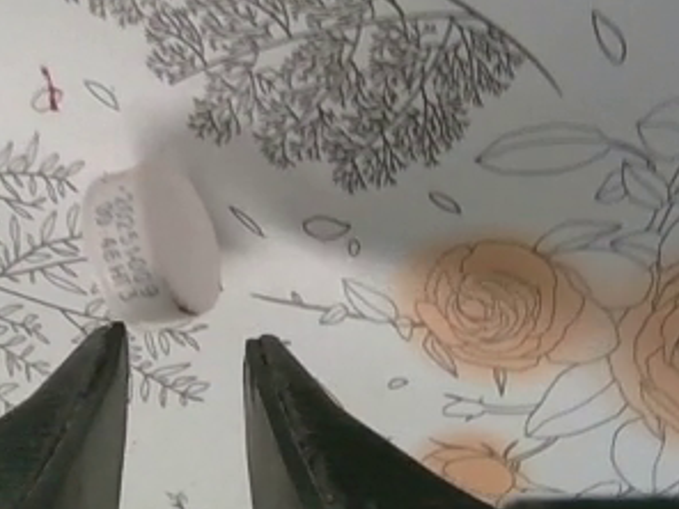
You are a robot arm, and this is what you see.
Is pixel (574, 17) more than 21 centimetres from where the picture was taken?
No.
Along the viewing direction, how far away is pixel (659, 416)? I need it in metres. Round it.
0.17
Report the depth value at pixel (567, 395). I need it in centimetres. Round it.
18
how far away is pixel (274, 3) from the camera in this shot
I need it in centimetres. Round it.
15
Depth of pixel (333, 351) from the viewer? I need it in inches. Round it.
7
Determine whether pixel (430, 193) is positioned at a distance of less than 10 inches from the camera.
Yes.
